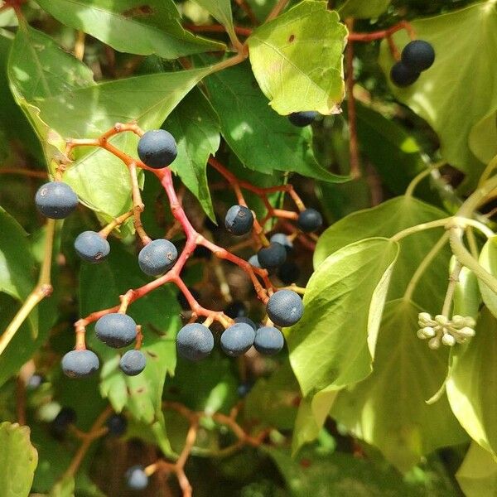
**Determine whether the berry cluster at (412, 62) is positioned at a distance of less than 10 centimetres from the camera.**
no

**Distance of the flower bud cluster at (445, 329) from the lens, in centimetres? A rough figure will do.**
The flower bud cluster at (445, 329) sits about 18 centimetres away.

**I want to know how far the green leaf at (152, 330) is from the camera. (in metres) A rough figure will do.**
The camera is 0.21 metres from the green leaf at (152, 330).

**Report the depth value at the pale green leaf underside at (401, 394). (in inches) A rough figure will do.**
I'd estimate 8 inches.

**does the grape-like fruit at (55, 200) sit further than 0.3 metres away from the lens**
no

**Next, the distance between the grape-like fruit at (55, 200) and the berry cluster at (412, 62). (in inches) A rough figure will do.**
About 3 inches, straight-line.

